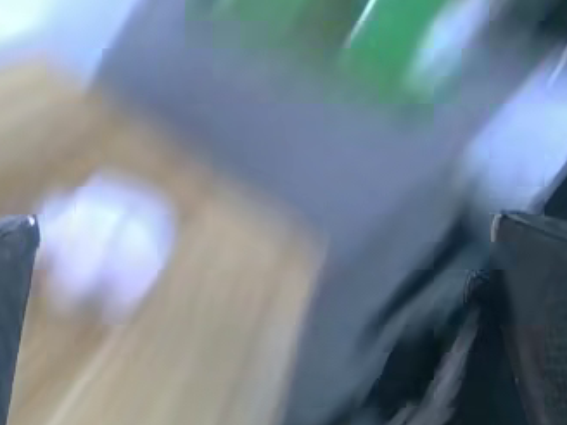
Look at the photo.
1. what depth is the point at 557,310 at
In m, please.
0.089 meters
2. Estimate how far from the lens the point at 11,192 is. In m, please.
0.382 meters
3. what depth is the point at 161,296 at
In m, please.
0.399 meters
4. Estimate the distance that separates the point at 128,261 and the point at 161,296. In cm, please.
2.8 centimeters
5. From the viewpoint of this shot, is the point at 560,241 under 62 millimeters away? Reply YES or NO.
NO
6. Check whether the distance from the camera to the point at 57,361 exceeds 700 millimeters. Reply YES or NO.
NO
